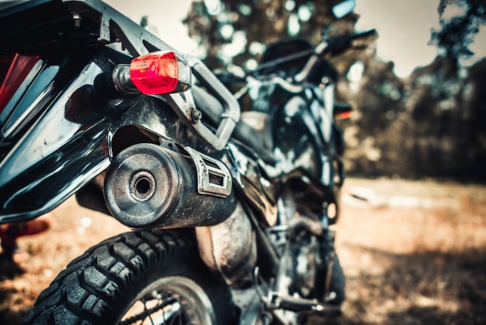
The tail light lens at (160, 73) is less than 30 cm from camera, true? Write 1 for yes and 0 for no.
0
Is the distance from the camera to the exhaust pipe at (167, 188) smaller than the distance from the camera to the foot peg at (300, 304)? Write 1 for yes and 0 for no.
1
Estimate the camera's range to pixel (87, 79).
Estimated at 51.3 cm.
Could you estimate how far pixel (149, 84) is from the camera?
It's about 49.6 cm away.
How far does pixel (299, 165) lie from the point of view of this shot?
Maybe 100.0 cm.
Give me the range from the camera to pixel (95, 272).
I'd estimate 55.9 cm.
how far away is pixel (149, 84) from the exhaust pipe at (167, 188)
It's about 14.8 cm.
